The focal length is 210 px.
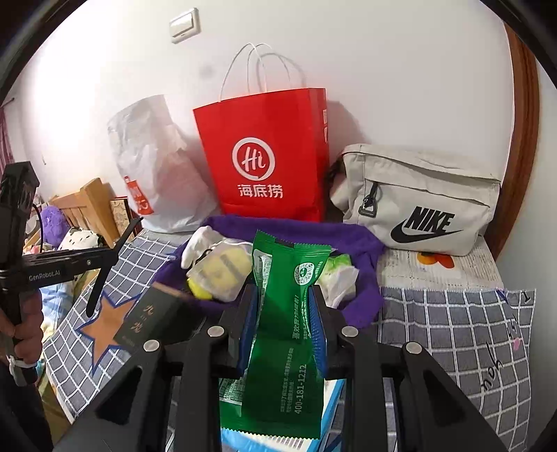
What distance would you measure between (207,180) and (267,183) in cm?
18.0

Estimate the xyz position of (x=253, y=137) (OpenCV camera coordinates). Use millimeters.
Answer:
(-50, -170, 337)

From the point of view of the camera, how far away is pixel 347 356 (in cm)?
6.7

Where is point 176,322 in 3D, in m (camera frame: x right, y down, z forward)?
(-0.144, 0.117, 0.248)

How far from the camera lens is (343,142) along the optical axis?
0.411m

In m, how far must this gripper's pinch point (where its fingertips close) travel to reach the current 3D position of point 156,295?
0.234

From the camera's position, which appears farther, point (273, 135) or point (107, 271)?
point (273, 135)

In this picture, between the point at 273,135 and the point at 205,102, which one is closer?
the point at 273,135

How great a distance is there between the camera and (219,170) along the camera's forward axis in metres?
0.407

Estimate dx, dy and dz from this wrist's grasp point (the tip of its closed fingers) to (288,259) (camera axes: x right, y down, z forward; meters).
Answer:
(0.002, -0.022, 0.004)

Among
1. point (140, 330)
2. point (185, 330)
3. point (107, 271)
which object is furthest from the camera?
point (185, 330)

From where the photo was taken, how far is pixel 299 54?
0.312 meters

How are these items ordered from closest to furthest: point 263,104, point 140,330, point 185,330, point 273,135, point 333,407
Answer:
point 333,407
point 140,330
point 185,330
point 263,104
point 273,135

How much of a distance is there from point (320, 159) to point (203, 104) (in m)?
0.330

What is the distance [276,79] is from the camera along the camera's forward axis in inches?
14.09

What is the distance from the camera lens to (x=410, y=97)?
0.304m

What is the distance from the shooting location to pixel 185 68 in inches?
14.43

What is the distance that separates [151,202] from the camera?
1.293ft

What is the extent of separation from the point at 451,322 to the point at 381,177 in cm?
26.0

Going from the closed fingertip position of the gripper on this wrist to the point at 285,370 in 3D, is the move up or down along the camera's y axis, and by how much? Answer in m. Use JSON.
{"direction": "down", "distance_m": 0.028}

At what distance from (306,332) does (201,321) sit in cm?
24.6

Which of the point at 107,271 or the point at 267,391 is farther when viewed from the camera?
the point at 107,271

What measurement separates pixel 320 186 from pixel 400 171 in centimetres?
14.8

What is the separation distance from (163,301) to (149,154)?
281mm

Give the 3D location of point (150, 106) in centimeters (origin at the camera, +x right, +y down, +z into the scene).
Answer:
(-25.3, -24.8, 29.6)

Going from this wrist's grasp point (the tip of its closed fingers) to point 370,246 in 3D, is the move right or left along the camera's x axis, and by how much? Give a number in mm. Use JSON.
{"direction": "right", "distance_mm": 142}

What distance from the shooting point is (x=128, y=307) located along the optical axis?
0.315 m
